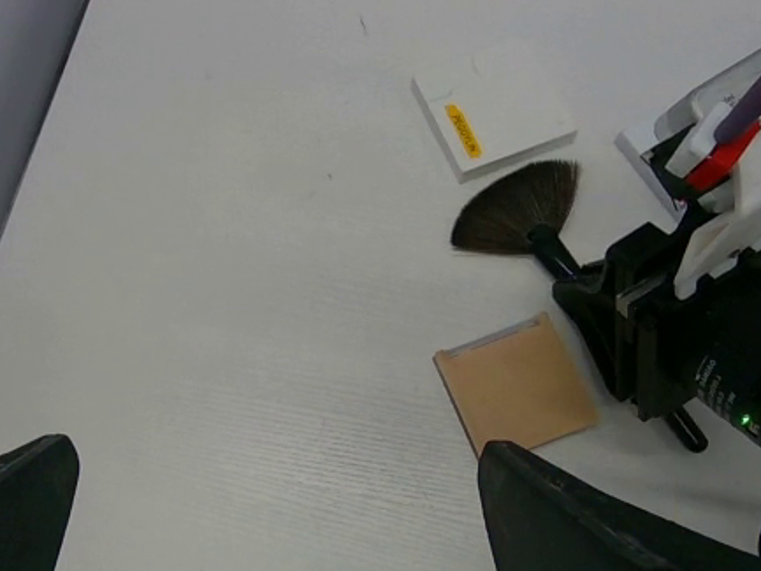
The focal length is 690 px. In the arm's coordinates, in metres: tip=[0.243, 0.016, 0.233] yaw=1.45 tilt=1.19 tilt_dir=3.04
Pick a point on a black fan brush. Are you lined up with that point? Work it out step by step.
Black fan brush: pixel (517, 216)
Where the gripper would land if it went straight down: (319, 532)
Error right in the image ~ 0.117 m
Error up in the image ~ 0.176 m
Image right, in the arm's axes = (cos(yaw), sin(yaw)) = (cos(1.45), sin(1.45)) = (0.121, 0.993)
Image up, in the arm's axes = (-sin(yaw), cos(yaw)) = (-0.993, 0.121)
Move = error right * image right + error up * image up = 0.117 * (0.121, 0.993) + 0.176 * (-0.993, 0.121) = (-0.161, 0.137) m
Goal = tip + move = (0.243, 0.016) + (-0.161, 0.137) = (0.082, 0.153) m
Distance to move = sqrt((-0.161)**2 + 0.137**2) = 0.211 m
Lined up (within 0.02 m)? 0.211 >= 0.02, so no
